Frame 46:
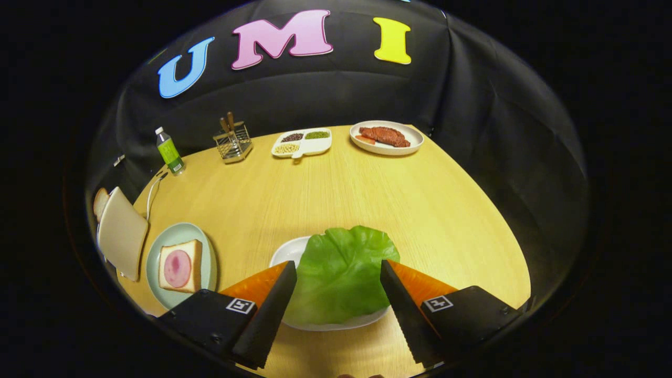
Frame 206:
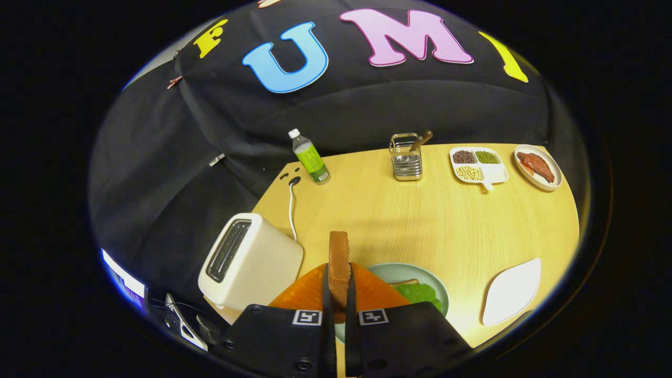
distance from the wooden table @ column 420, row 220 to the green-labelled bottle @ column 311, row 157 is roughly 0.34 m
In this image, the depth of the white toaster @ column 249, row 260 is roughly 0.21 m.
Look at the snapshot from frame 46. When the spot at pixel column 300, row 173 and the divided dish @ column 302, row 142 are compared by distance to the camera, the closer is the spot at pixel column 300, row 173.
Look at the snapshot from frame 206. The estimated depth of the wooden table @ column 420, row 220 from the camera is 0.33 m.
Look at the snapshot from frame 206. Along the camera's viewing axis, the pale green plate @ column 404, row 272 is 0.24 m out.
